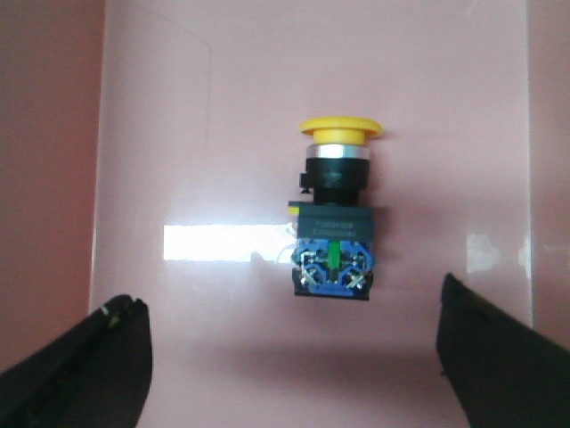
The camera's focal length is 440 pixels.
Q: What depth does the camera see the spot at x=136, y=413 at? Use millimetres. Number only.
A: 111
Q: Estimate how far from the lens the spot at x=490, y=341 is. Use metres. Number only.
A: 0.090
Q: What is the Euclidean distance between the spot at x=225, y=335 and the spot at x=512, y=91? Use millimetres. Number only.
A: 185
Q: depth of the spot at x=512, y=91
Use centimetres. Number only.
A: 21.5
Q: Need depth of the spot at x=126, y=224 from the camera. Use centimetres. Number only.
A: 22.8
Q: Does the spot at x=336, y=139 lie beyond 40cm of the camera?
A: no
